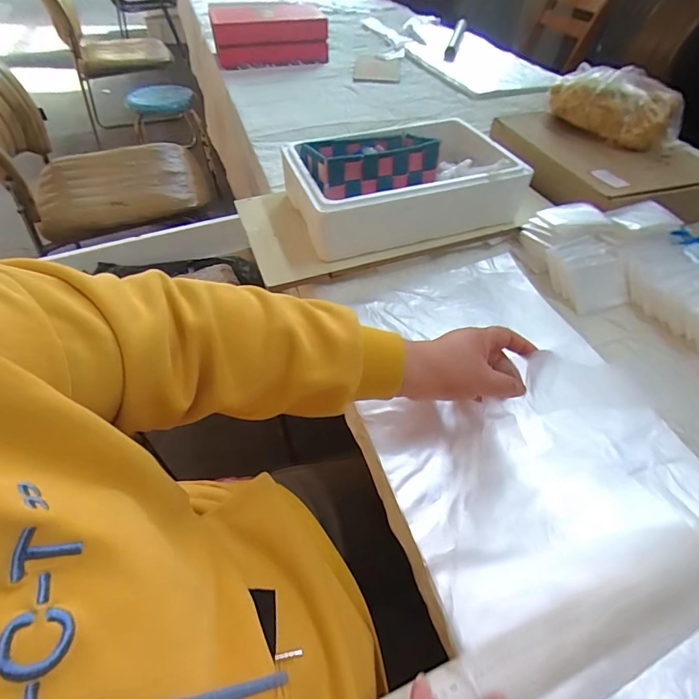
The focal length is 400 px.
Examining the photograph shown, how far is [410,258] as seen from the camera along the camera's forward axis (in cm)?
57.2

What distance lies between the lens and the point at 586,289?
52.9cm

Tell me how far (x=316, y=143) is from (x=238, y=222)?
0.239 metres

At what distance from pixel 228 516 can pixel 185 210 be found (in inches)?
34.57

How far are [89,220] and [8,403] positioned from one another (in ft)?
3.499

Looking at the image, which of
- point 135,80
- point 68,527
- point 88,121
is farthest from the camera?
point 88,121

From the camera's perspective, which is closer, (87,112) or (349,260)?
(349,260)

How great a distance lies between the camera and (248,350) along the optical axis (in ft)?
1.021

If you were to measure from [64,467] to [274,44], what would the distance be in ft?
4.135

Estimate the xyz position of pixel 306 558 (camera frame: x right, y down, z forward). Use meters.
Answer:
(-0.039, 0.189, 0.365)

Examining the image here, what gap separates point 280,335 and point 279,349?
0.011 m

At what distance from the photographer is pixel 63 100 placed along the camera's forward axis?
203.4 centimetres

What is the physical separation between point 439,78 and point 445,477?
107.3cm

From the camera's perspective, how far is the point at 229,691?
20.1 cm

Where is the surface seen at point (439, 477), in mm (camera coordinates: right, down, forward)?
(88, 125, 392)

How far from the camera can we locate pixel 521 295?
0.540m

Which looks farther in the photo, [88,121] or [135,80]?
[88,121]

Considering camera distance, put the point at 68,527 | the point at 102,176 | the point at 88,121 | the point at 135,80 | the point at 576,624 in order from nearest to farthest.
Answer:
the point at 68,527, the point at 576,624, the point at 102,176, the point at 135,80, the point at 88,121

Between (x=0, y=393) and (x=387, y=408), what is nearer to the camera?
(x=0, y=393)

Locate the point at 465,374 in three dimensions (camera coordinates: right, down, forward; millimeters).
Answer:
(106, 22, 364)

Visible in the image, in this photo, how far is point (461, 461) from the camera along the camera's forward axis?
0.403 meters

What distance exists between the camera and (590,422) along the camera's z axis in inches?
16.46

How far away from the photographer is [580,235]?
0.551 m
